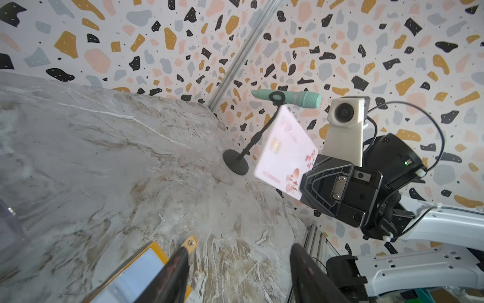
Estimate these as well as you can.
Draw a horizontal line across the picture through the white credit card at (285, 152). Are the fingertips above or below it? Below.
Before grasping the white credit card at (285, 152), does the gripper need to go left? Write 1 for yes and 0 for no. 0
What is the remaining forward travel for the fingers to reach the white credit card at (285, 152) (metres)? 0.067 m.
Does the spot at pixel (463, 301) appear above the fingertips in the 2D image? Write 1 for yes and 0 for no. 0.
